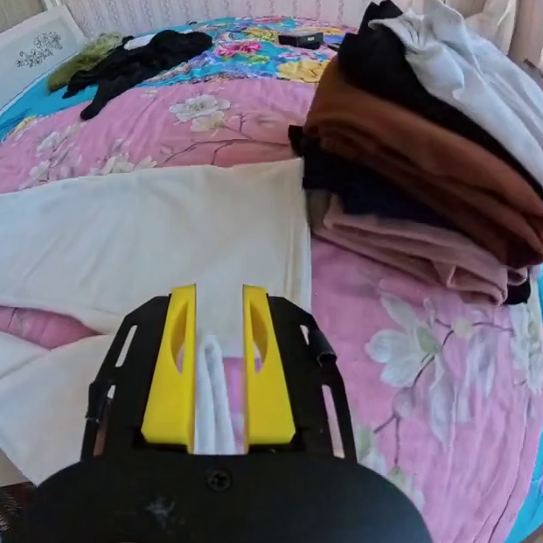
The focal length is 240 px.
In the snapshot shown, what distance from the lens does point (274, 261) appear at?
24.5cm

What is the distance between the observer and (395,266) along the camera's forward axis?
0.840 ft

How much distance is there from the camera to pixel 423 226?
0.686 feet

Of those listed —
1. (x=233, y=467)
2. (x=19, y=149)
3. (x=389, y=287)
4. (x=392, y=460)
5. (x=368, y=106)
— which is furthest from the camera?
(x=19, y=149)

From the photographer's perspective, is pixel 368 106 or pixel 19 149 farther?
pixel 19 149

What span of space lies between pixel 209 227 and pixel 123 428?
236 millimetres

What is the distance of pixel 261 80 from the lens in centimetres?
46.6

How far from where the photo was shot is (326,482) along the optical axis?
42mm

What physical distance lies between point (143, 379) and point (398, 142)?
0.616ft

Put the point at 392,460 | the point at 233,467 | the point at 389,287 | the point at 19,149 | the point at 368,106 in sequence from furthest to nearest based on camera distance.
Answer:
the point at 19,149 → the point at 389,287 → the point at 392,460 → the point at 368,106 → the point at 233,467

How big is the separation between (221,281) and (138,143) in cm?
32.2

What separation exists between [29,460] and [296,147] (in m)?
0.55

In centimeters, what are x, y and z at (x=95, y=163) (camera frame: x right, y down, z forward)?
(-31.1, -20.8, 34.8)

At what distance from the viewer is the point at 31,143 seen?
1.340 feet

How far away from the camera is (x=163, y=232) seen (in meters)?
0.26

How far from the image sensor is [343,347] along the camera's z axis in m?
0.22

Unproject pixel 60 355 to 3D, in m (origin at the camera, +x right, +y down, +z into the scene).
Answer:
(-0.224, 0.090, 0.188)

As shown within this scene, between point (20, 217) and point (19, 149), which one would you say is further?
point (19, 149)

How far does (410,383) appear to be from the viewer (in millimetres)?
206

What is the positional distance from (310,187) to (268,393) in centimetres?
21.9

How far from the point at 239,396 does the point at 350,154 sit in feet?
0.77

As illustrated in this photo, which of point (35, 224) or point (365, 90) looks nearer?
point (365, 90)

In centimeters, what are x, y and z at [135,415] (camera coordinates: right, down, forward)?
(-3.6, 4.0, 5.3)
